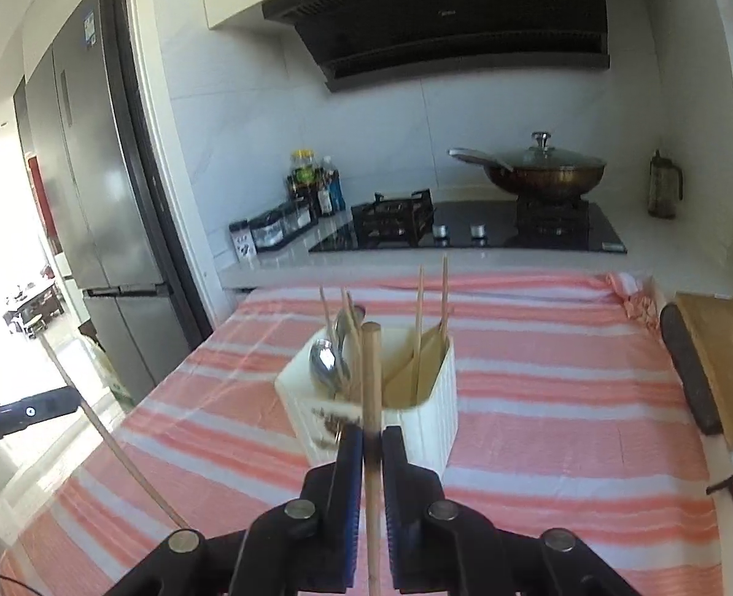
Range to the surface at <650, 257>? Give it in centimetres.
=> 60.6 centimeters
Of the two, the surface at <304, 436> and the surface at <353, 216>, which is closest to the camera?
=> the surface at <304, 436>
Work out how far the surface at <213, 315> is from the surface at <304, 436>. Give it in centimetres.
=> 70.9 centimeters
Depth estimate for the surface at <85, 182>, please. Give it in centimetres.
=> 98.3 centimeters
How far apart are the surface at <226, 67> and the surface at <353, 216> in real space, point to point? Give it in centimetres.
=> 62.7 centimeters
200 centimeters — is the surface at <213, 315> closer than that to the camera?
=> yes
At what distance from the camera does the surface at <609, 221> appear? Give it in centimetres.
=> 79.7 centimeters
